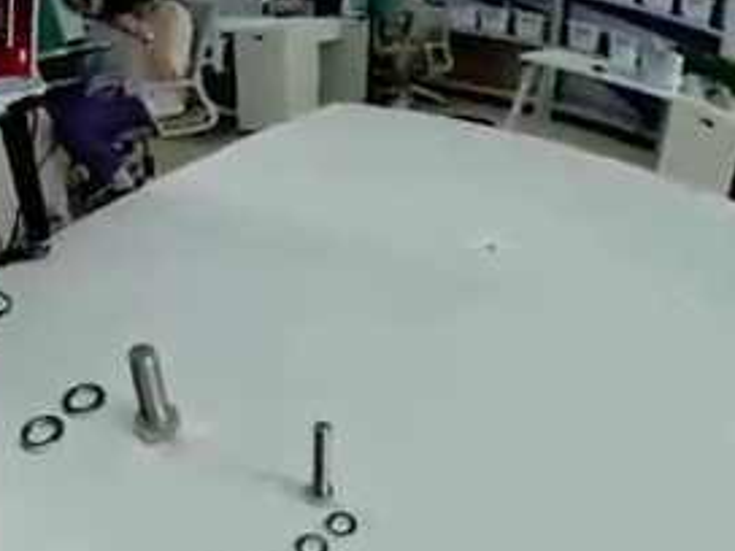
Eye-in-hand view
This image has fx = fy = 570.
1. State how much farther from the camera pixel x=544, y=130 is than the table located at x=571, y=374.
3.944 m
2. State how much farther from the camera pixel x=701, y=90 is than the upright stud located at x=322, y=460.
2.539 m
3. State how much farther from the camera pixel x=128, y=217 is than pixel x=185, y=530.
0.394 m
